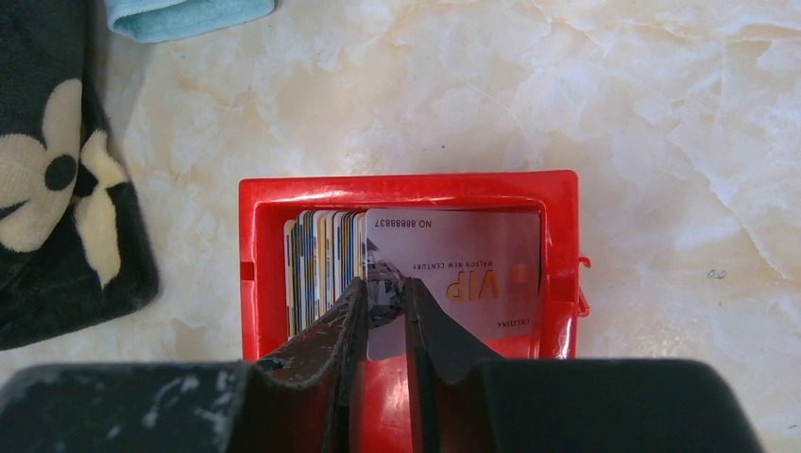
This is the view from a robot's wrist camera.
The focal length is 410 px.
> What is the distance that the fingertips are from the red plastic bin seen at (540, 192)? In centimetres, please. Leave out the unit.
6.2
